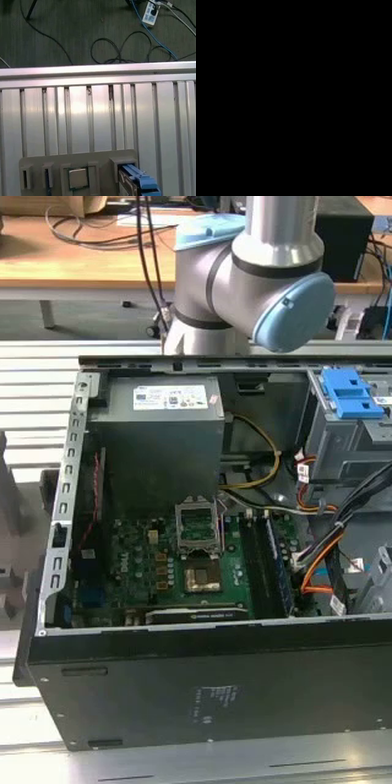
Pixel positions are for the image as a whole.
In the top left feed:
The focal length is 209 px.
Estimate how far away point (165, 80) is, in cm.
38.3
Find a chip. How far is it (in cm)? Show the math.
Pixel: (78, 179)
Edge pixels: (78, 167), (79, 188)
Apparent size = sqrt((79 - 78)^2 + (188 - 167)^2) = 21 px
Physical size: about 3.5 cm
Depth = focal length * physical size / apparent size = 209 * 3.5 / 21 = 34.8 cm
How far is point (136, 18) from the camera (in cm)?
124.6
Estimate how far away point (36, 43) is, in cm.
122.3
